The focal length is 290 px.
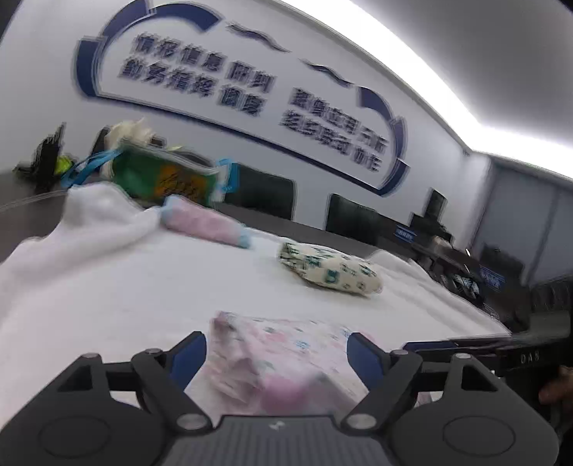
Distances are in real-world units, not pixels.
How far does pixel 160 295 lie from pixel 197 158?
50.5 cm

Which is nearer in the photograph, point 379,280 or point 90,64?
point 379,280

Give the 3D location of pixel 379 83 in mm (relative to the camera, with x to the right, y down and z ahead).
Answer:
(1117, -1841, 3073)

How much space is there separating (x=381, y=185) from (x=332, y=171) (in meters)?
0.78

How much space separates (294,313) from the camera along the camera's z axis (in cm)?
36.7

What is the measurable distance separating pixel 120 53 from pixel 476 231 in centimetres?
510.4

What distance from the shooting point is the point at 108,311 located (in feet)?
0.73

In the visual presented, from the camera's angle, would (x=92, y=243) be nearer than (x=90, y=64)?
Yes

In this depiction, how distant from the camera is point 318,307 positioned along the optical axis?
416mm

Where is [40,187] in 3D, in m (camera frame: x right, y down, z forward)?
(-0.595, -0.137, 0.512)

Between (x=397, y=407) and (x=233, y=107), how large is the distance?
2820 mm

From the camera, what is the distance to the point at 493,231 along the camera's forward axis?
11.940 feet

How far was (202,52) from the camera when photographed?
7.326 ft

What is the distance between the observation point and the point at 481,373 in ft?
0.22

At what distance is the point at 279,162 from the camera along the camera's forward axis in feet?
9.53

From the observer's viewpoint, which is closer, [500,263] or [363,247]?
[363,247]

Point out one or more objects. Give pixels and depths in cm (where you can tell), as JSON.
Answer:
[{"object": "white blanket", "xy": [123, 283], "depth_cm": 27.9}, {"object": "pink patterned garment", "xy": [278, 357]}]

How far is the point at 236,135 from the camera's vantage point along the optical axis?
2.64m
